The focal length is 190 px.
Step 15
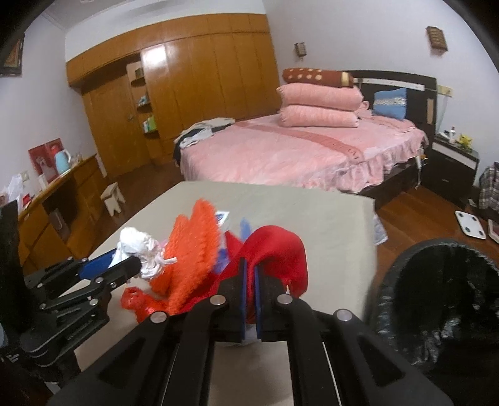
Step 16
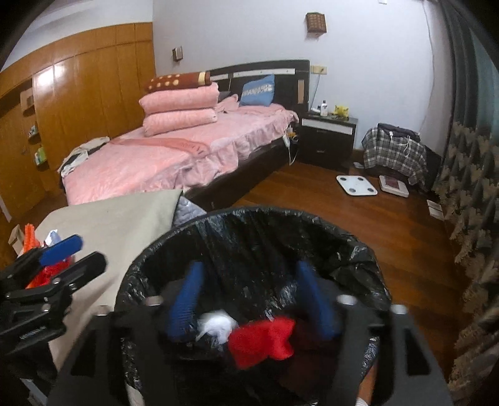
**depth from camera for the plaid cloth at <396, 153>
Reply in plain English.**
Approximately 1224 mm.

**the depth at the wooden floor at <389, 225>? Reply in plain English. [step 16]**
It's about 991 mm away.

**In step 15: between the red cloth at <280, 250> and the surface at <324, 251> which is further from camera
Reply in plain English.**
The surface at <324, 251> sits farther back.

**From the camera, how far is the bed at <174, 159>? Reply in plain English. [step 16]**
Around 826 mm.

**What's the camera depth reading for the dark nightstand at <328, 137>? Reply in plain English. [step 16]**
I'd say 1456 mm.

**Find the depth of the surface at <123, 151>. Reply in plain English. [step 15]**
It's 2924 mm away.

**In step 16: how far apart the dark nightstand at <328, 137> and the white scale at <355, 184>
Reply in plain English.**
Straight line: 466 mm.

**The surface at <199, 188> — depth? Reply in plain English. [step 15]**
I'd say 555 mm.

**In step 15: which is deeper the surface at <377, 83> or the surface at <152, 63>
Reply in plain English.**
That would be the surface at <152, 63>.

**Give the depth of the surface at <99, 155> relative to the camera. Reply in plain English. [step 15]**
I'd estimate 2697 mm.

